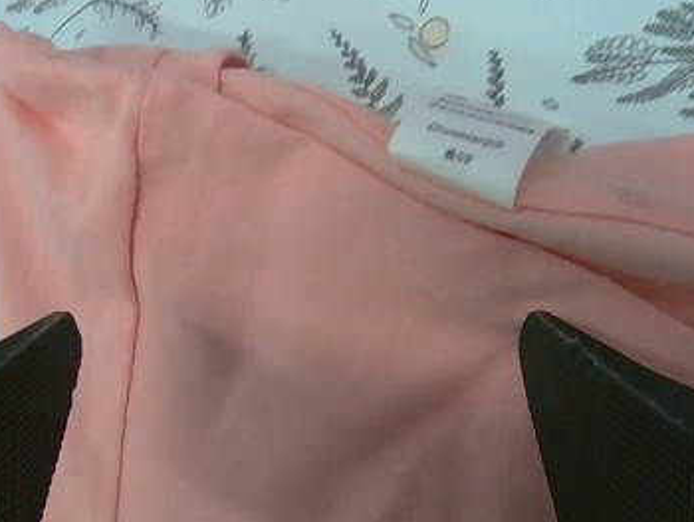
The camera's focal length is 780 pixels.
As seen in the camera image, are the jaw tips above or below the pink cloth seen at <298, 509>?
Above.

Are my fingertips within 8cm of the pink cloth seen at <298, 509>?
Yes.

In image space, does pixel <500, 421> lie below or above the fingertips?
Below.

